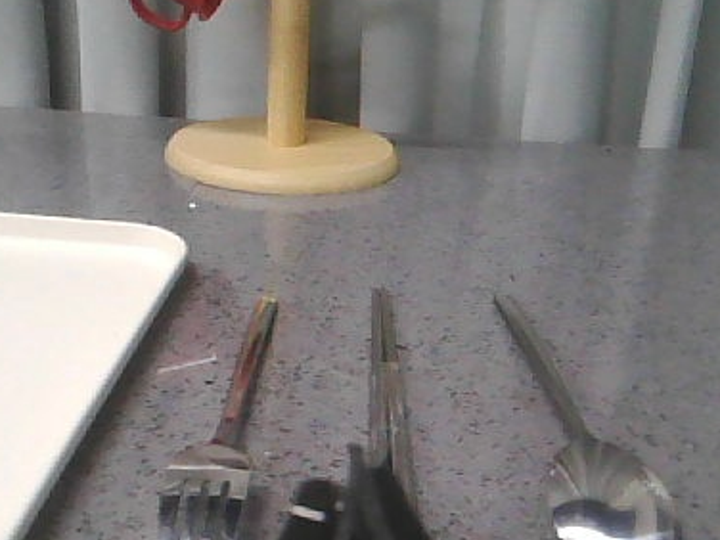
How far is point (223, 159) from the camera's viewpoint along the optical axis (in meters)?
0.571

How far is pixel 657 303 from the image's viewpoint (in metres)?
0.428

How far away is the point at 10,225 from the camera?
0.444 m

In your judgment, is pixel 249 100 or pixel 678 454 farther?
pixel 249 100

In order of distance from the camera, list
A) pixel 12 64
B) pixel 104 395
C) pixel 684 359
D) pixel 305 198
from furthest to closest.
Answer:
1. pixel 12 64
2. pixel 305 198
3. pixel 684 359
4. pixel 104 395

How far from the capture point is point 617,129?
0.708 meters

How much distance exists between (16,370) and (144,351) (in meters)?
0.046

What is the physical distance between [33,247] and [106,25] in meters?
0.288

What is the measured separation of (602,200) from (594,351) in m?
0.214

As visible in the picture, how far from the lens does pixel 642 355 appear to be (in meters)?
0.379

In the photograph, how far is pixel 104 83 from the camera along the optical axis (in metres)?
0.693

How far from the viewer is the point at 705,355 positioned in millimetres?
382

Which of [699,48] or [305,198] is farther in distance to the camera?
[699,48]

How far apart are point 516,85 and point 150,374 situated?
0.437m

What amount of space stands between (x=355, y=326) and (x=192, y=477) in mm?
133

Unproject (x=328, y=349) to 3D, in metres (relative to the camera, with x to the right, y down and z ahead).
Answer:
(-0.012, 0.031, 0.365)

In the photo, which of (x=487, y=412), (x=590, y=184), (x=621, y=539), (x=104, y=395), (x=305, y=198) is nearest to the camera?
(x=621, y=539)

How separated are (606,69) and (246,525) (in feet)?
1.713

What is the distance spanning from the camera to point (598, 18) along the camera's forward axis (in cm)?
66.6

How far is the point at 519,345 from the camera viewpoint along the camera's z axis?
0.376 meters

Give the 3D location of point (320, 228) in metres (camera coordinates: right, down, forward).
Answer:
(-0.021, -0.022, 0.495)

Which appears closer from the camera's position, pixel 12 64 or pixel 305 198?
pixel 305 198

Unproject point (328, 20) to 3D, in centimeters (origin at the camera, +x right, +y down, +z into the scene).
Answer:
(-2.3, -18.1, 68.8)
